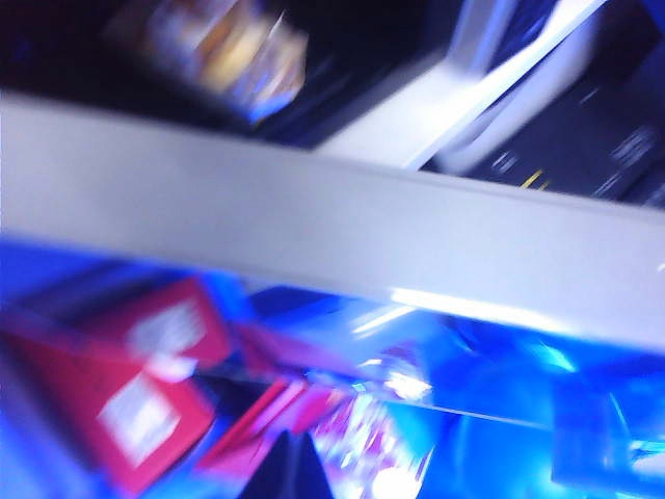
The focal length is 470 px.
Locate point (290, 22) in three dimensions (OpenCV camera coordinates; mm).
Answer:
(-41, -184, 382)

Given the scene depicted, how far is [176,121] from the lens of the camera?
0.384 m

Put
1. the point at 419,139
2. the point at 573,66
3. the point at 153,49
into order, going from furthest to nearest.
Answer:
the point at 573,66
the point at 419,139
the point at 153,49

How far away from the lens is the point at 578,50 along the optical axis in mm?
659

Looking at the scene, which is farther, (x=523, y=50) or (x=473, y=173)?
(x=473, y=173)

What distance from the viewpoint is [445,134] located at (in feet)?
1.419

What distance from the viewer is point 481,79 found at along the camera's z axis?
0.422 metres

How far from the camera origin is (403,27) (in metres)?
0.377

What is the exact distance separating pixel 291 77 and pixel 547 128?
19.96 inches

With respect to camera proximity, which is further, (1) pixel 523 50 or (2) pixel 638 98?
(2) pixel 638 98

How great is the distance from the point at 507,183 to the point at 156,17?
1.750ft

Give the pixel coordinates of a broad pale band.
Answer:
(334, 244)

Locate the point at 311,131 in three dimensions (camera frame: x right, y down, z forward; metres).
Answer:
(-0.025, -0.097, 0.385)

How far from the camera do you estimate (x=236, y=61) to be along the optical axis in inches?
13.66

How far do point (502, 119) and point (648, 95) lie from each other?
10.70 inches

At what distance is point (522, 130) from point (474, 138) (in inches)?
4.00

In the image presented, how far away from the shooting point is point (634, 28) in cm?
69.1

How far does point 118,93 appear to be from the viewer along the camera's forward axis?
37.8 centimetres
